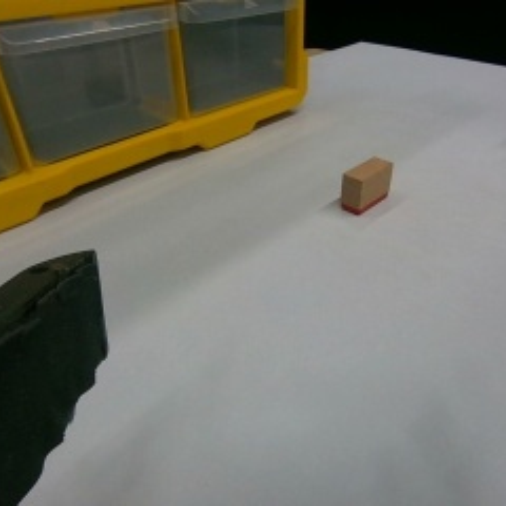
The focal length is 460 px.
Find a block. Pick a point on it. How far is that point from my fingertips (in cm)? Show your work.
Where the fingertips would meet: at (325, 283), depth ~ 11.4 cm
Block: at (367, 184), depth ~ 28.2 cm
Ahead = object depth - fingertip depth = 28.2 - 11.4 = 16.8 cm
Right of the fingertips ~ 4.0 cm
Down from the fingertips ~ -5.0 cm
Straight-line distance = sqrt(ahead**2 + right**2 + down**2) = sqrt(16.8**2 + 4.0**2 + (-5.0)**2) = 18.0 cm
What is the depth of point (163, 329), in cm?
20.8
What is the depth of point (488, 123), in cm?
42.3
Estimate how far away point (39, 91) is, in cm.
26.9
